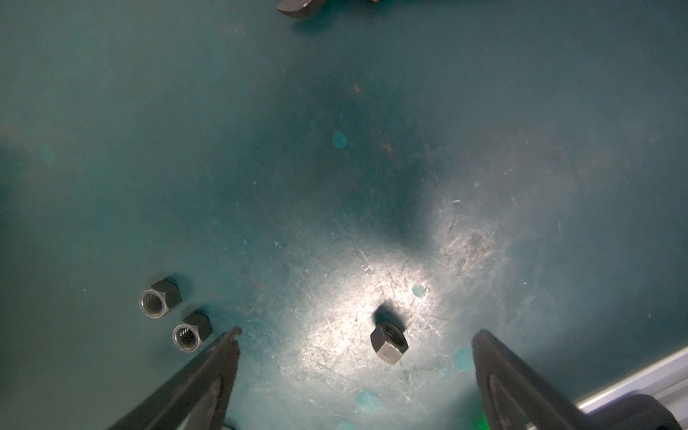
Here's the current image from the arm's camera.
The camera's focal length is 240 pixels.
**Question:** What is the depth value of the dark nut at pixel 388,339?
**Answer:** Approx. 145 millimetres

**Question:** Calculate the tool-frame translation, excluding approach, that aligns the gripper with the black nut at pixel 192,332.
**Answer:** Left 118 millimetres, then down 69 millimetres

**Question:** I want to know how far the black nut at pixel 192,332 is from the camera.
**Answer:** Approx. 177 millimetres

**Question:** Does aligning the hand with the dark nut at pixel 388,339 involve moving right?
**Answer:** Yep

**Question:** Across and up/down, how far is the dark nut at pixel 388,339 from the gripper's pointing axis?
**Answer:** Right 21 millimetres, then down 44 millimetres

